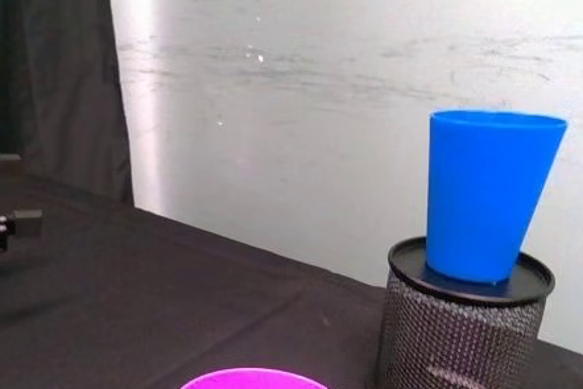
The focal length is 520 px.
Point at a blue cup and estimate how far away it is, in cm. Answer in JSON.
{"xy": [490, 193], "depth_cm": 24.7}
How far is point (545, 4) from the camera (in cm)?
57.2
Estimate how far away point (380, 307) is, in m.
0.435
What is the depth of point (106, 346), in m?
0.385
